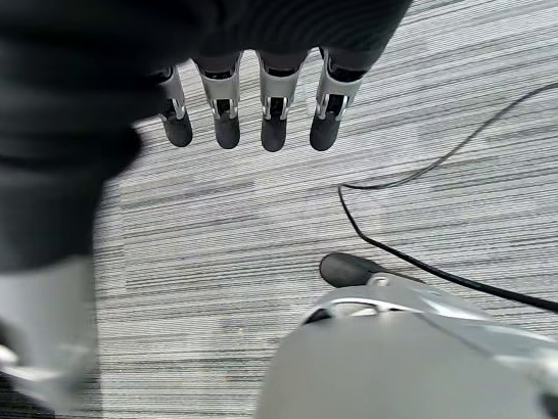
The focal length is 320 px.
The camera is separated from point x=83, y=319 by 10.4 centimeters.
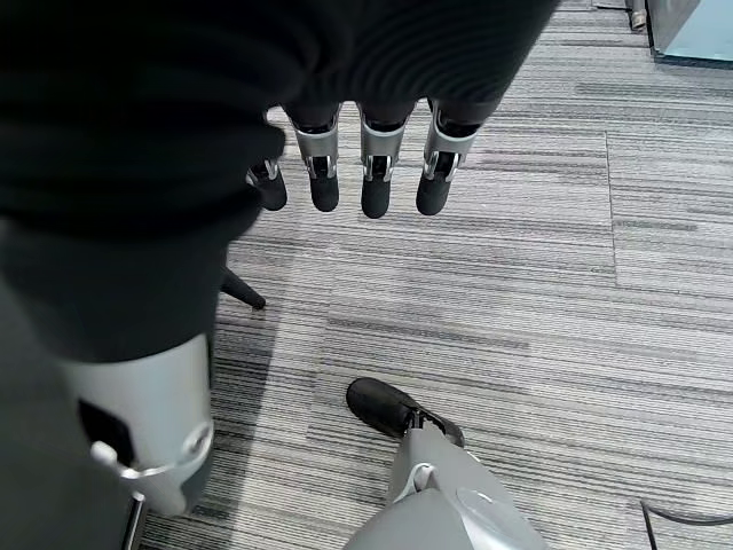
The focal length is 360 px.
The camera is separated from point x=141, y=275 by 6.1 centimeters.
